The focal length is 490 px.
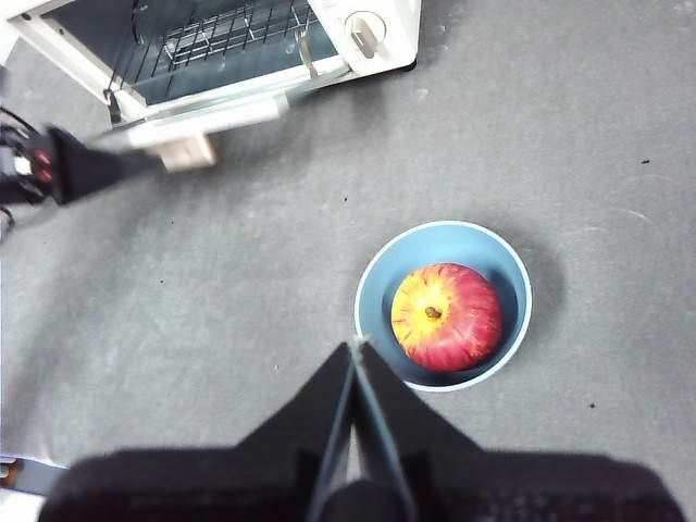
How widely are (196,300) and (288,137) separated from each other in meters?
0.199

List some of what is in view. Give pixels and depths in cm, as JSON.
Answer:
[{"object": "blue bowl", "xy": [381, 273], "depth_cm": 37.2}]

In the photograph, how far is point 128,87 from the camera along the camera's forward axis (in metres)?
0.551

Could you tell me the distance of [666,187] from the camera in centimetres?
35.3

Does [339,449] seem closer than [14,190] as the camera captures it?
Yes

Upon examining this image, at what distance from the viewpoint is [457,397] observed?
354mm

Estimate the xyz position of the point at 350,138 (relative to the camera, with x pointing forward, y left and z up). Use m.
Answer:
(0.496, 0.006, 0.123)

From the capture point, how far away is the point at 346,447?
0.107 m

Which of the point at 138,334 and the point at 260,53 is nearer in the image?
the point at 138,334

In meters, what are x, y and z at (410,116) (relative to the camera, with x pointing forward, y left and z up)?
(0.476, -0.052, 0.139)

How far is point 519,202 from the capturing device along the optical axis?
0.395 meters

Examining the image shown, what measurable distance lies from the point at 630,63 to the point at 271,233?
0.348 meters

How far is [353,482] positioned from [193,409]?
0.401 metres

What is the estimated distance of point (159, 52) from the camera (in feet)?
1.993

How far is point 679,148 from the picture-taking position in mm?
361

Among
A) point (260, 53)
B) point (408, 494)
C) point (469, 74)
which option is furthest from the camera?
point (260, 53)

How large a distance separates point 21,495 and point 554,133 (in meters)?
0.603

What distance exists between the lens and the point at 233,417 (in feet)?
1.378
